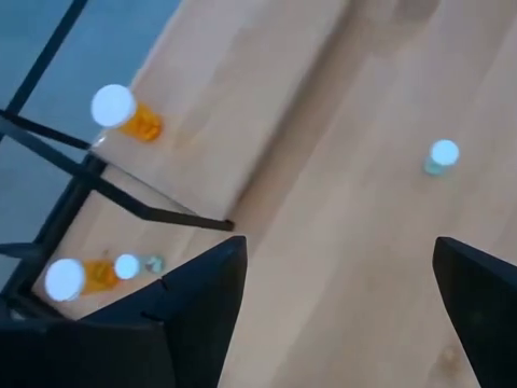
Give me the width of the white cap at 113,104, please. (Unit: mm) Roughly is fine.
46
